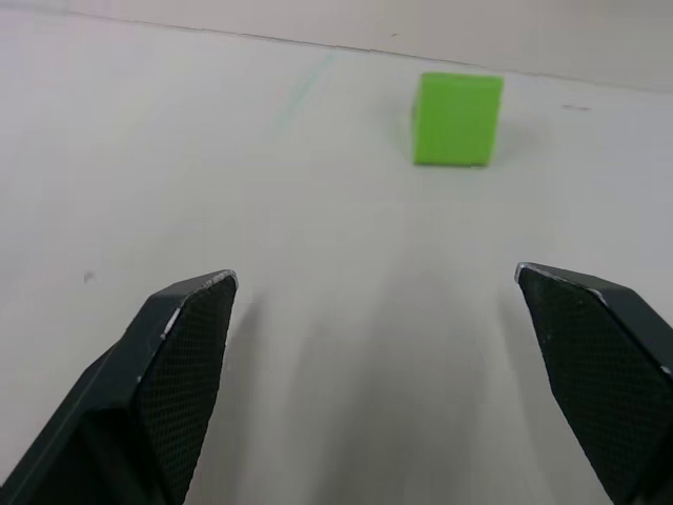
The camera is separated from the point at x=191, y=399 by 7.4 cm.
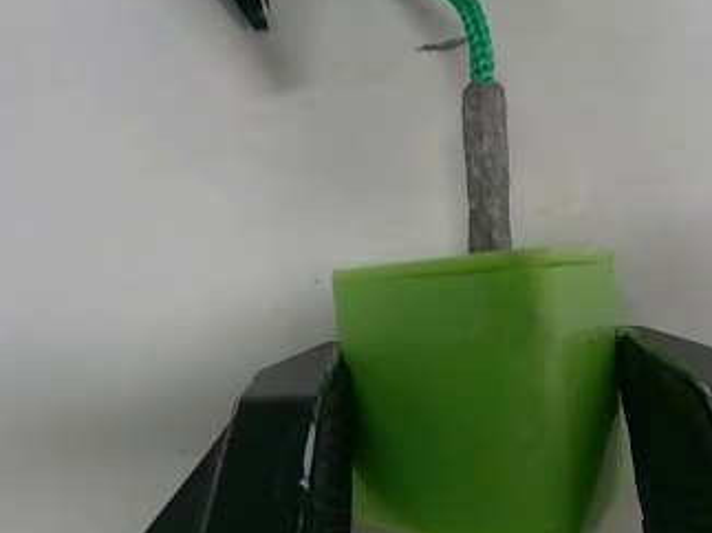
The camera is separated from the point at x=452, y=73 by 10.7 cm.
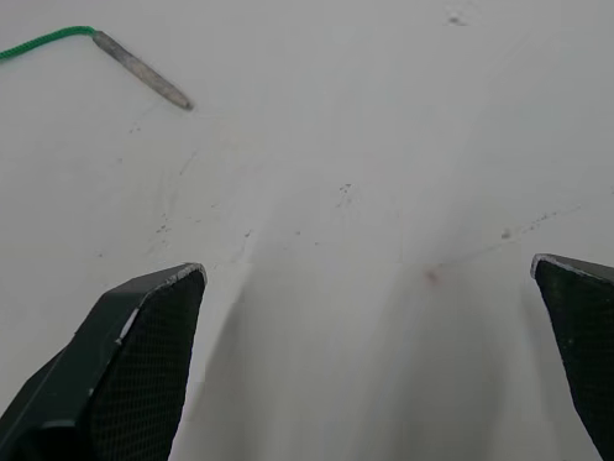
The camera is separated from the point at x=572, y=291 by 8.5 cm.
